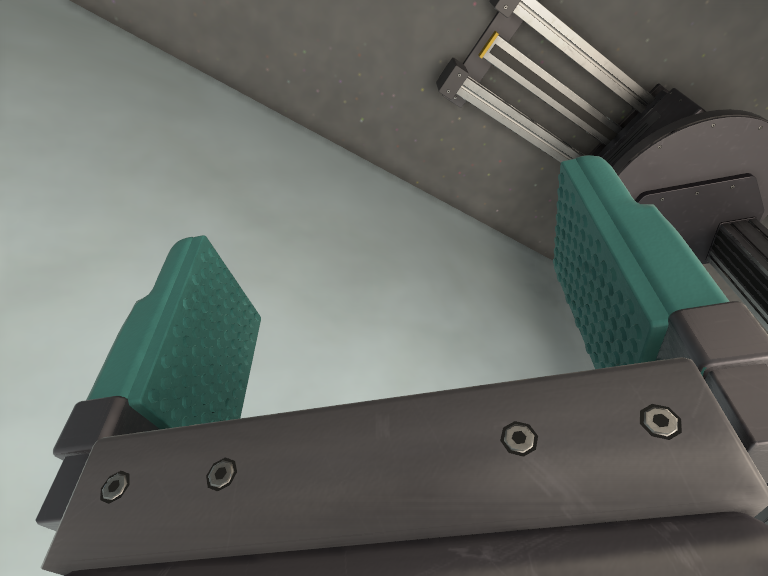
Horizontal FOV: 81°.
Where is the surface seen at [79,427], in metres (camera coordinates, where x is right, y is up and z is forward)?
(-0.058, -0.026, 0.085)

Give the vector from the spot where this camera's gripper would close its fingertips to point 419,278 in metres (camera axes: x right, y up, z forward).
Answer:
(0.077, 0.010, 0.861)

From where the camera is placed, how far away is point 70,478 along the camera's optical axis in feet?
0.264

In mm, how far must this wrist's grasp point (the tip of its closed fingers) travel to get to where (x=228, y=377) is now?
57

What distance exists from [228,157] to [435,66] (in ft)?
1.773

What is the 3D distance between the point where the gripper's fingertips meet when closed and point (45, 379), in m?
0.508

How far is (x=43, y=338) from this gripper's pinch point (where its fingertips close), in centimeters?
53.3

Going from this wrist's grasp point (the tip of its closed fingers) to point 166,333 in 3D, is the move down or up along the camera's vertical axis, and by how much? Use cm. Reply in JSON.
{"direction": "down", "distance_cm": 2.1}

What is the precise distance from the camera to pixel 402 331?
841mm

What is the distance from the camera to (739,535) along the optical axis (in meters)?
0.048

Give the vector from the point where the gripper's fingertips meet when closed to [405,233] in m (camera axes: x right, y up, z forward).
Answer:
(0.051, 0.122, 0.959)

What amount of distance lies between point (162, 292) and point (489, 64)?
44.65 inches

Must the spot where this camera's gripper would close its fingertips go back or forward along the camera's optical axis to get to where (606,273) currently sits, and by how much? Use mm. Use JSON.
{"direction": "back", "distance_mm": 39}

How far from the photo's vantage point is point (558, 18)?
977mm

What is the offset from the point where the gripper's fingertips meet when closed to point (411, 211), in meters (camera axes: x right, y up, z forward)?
(0.071, 0.191, 1.052)

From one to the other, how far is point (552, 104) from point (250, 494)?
1.242m

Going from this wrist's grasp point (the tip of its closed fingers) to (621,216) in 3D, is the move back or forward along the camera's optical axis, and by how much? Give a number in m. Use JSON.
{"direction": "back", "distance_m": 0.039}

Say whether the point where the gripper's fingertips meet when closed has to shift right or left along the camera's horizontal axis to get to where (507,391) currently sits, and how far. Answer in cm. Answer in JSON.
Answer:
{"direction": "right", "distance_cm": 1.7}

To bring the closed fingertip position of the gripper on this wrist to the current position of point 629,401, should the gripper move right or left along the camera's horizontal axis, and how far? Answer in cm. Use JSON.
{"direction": "right", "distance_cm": 3.2}

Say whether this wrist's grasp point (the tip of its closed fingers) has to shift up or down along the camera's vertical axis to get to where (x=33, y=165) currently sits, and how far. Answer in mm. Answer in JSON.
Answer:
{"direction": "up", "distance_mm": 164}
